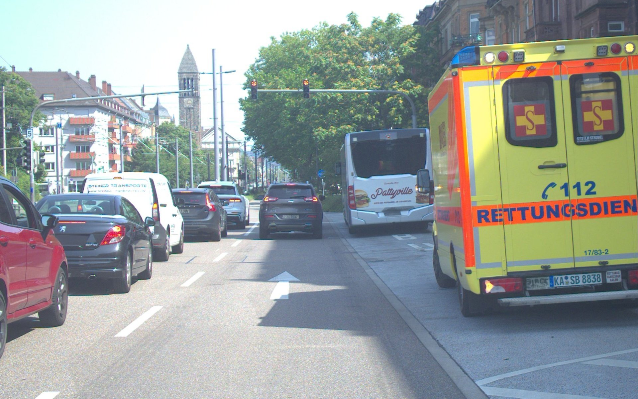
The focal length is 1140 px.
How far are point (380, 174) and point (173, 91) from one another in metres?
19.1

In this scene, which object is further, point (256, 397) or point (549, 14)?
point (549, 14)

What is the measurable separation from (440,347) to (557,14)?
49.1 m

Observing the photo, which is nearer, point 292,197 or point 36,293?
point 36,293

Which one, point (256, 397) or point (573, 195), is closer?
point (256, 397)

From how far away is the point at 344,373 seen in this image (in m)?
9.03

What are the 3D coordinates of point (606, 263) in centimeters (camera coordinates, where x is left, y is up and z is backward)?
(-278, -65, -1092)

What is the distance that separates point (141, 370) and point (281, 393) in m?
1.58

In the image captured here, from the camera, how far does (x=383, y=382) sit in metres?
8.63

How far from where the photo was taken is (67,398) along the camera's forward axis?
26.3ft

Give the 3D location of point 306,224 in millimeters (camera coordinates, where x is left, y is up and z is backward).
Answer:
(287, -818, -32265)

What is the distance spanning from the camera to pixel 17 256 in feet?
32.4

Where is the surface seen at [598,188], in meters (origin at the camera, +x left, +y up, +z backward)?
(-2.70, 0.07, -10.93)

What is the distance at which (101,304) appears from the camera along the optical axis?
14536mm

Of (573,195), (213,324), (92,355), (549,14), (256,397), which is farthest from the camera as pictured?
(549,14)

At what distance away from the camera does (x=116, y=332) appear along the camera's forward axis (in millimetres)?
11487

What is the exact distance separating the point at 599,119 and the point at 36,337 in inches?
232

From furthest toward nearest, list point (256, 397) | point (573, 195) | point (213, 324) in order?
1. point (213, 324)
2. point (573, 195)
3. point (256, 397)

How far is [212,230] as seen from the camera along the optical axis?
31221 millimetres

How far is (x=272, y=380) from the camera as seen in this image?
8697 mm

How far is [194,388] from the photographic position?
8.37 meters

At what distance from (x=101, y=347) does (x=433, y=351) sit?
10.1 ft

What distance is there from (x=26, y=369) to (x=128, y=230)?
21.6ft
